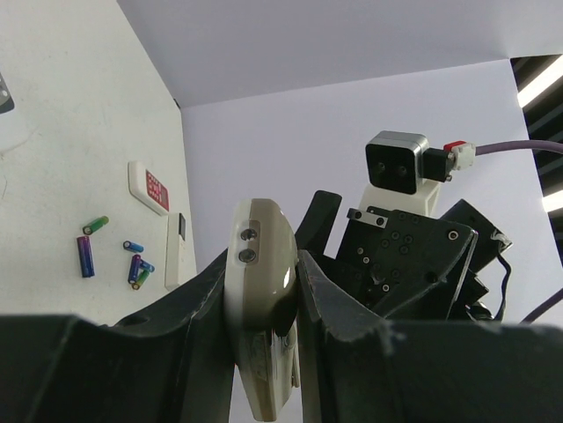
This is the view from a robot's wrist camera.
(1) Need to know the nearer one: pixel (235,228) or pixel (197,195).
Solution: pixel (235,228)
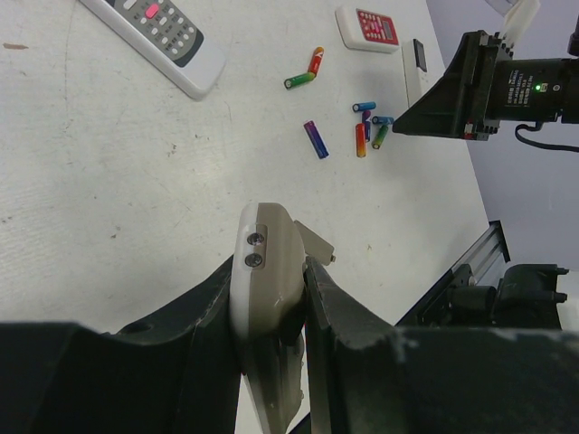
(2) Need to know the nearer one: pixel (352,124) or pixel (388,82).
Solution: pixel (352,124)
